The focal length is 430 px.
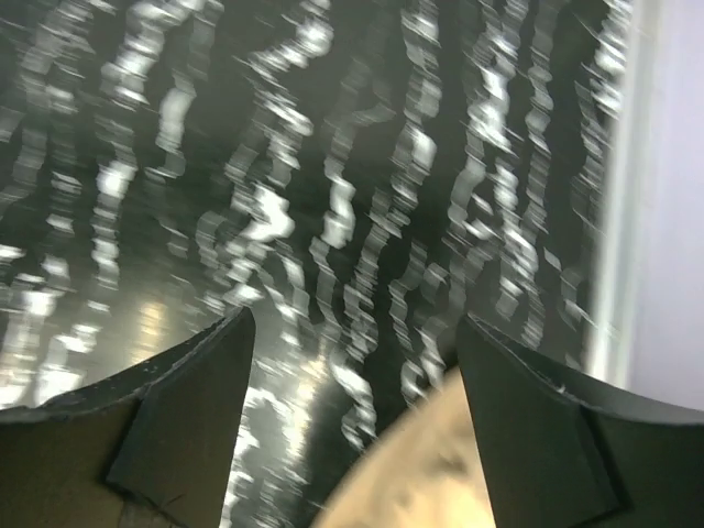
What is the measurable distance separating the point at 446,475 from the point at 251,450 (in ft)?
0.468

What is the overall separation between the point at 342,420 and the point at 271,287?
114 millimetres

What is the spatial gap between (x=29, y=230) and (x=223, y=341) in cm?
31.1

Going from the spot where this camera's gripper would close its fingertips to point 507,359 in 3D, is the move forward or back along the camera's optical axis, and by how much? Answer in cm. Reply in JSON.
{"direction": "back", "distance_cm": 4.8}

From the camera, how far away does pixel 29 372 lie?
323 mm

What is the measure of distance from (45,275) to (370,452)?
283mm

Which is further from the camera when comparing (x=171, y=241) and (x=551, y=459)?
(x=171, y=241)

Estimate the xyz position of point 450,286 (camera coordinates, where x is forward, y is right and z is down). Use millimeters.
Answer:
(332, 72, 14)

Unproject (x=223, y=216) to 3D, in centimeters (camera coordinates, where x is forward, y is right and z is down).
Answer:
(33.4, -10.3, -4.1)

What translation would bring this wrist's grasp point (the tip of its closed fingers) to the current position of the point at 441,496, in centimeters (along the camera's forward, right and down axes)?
(12.4, 5.6, 12.6)

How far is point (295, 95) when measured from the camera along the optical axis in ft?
1.126

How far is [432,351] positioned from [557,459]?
0.832ft

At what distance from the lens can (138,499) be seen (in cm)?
7.3

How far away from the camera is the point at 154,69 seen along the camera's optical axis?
344 mm

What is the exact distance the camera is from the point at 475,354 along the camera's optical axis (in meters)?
0.129

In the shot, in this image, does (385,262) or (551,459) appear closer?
(551,459)

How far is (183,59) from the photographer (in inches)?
13.57

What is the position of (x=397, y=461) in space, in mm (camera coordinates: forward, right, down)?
(297, 29, 133)

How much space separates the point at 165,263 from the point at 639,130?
391mm

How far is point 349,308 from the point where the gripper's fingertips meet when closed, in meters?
0.181

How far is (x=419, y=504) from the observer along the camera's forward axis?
0.273 m

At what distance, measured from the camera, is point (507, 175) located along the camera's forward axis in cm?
34.0

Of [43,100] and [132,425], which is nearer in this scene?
[132,425]

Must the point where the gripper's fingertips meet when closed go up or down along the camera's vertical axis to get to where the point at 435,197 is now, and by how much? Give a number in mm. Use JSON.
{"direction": "up", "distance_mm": 75}

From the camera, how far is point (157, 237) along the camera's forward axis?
33.2cm
